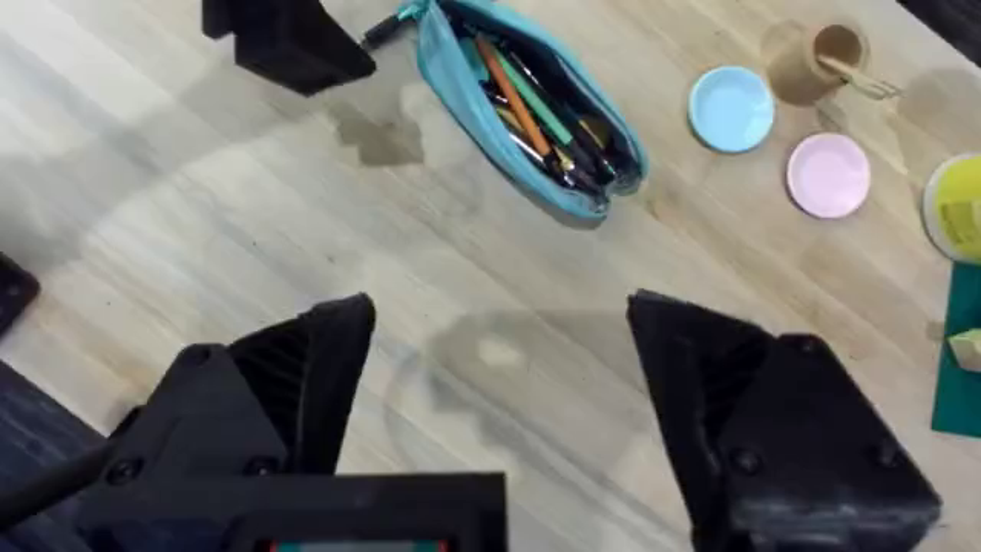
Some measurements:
Does the round pink dish @ (828,172) measure wider than 100 mm across?
no
What distance is there between the round pink dish @ (828,172) and the round light-blue dish @ (731,108)? I need it in millimeters. Digits only.
109
Find the depth of the small tan cup @ (813,60). I need it in millimeters. Digits only.
474
